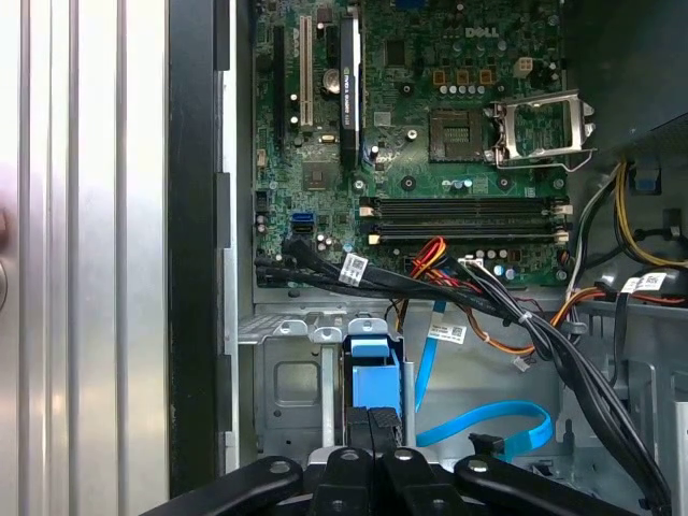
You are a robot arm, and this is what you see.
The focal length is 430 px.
**Question:** What's the 3D distance the motherboard near (x=430, y=119) to the disk near (x=373, y=378)?
(A) 23 centimeters
(B) 112 centimeters
(C) 66 centimeters
(D) 38 centimeters
**Answer:** (A) 23 centimeters

**Question:** Camera distance of the motherboard near (x=430, y=119)?
(A) 56 centimeters
(B) 20 centimeters
(C) 33 centimeters
(D) 93 centimeters
**Answer:** (C) 33 centimeters

**Question:** Depth reading at the disk near (x=373, y=378)?
(A) 39 centimeters
(B) 79 centimeters
(C) 162 centimeters
(D) 19 centimeters
**Answer:** (D) 19 centimeters

**Question:** The spot at (x=339, y=471) or the spot at (x=518, y=130): which one is nearer the camera?
(A) the spot at (x=339, y=471)
(B) the spot at (x=518, y=130)
**Answer:** (A) the spot at (x=339, y=471)

**Question:** Which one is more distant from the lens: the spot at (x=152, y=29) or the spot at (x=453, y=289)?
(A) the spot at (x=152, y=29)
(B) the spot at (x=453, y=289)
**Answer:** (A) the spot at (x=152, y=29)

**Question:** I need to know which is nearer the camera, the spot at (x=453, y=378) or the spot at (x=424, y=286).
(A) the spot at (x=424, y=286)
(B) the spot at (x=453, y=378)
**Answer:** (A) the spot at (x=424, y=286)

**Question:** Give me the depth of the spot at (x=492, y=289).
(A) 28 centimeters
(B) 39 centimeters
(C) 20 centimeters
**Answer:** (A) 28 centimeters

